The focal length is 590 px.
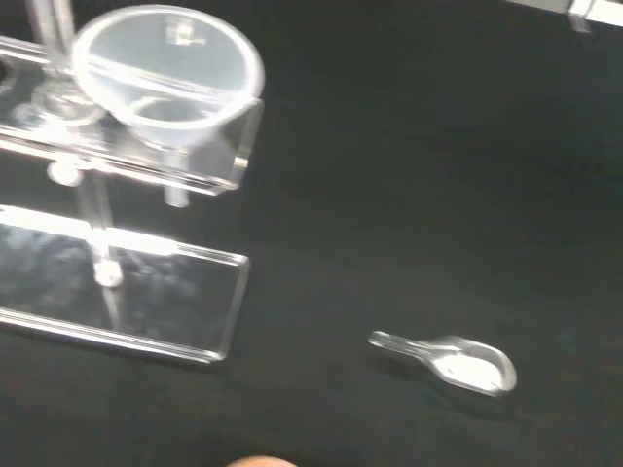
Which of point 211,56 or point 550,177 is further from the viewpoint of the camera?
point 550,177

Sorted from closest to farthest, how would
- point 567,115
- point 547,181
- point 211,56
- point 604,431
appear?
1. point 211,56
2. point 604,431
3. point 547,181
4. point 567,115

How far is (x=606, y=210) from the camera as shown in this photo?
600 mm

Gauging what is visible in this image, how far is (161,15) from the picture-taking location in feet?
1.05

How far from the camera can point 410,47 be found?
0.73 meters

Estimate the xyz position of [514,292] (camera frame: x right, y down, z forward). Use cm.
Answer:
(17.3, 5.0, 51.7)

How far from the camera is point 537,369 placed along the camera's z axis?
47.2cm

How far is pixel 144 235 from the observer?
49.6 centimetres

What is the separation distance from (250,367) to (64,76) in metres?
0.23

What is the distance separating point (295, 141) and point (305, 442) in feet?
0.99

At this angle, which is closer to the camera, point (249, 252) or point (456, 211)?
point (249, 252)

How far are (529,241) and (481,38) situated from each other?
0.34 metres

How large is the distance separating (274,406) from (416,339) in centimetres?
12.7

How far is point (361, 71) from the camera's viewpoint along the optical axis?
0.69 metres

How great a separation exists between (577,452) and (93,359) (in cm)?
35.3

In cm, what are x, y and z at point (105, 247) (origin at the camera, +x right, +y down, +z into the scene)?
(-14.9, 0.9, 42.7)

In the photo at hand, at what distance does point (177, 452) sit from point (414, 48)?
0.55 m

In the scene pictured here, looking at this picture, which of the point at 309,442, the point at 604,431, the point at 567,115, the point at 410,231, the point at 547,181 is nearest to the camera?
the point at 309,442

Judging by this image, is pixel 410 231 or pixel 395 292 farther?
pixel 410 231

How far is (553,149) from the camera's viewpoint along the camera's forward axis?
25.57 inches

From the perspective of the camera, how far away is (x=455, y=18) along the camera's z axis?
79.2 centimetres

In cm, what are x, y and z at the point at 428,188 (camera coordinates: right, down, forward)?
(11.2, -4.5, 58.3)

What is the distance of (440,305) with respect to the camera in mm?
496
